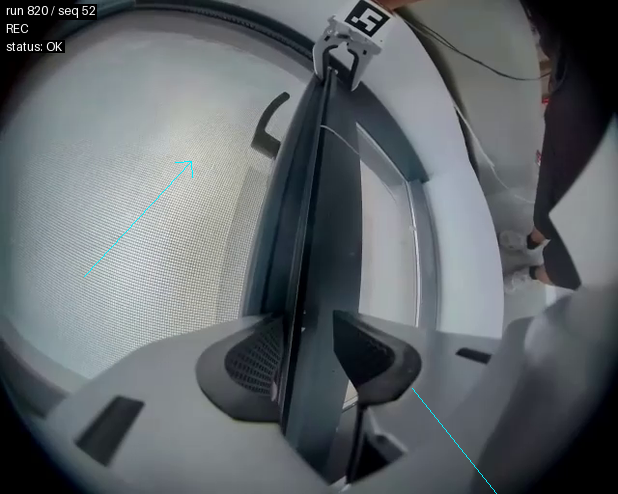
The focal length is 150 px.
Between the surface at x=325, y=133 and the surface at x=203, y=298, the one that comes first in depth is the surface at x=203, y=298.
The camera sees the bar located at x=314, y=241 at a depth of 13.4cm.
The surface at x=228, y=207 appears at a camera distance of 15.7cm.
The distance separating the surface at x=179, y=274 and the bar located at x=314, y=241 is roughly 14.1cm.
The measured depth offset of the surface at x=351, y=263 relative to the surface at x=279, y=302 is 4.7cm.
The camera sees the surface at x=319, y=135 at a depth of 15.7cm.
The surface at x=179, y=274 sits 11.7cm from the camera.
